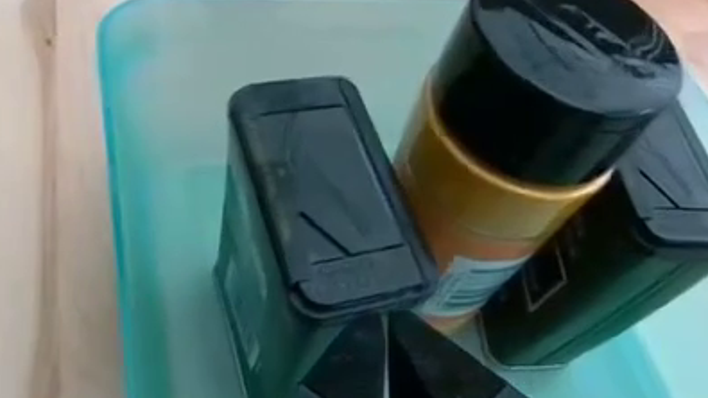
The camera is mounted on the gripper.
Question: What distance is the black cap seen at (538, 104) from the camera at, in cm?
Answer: Depth: 10.6 cm.

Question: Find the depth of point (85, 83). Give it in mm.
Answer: 225 mm from the camera.

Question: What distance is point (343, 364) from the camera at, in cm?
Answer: Estimated at 7.9 cm.

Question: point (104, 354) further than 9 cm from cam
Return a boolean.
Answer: True

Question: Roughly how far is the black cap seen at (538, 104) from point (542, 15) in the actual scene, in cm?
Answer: It's about 2.1 cm.

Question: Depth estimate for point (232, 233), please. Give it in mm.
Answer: Its depth is about 145 mm.

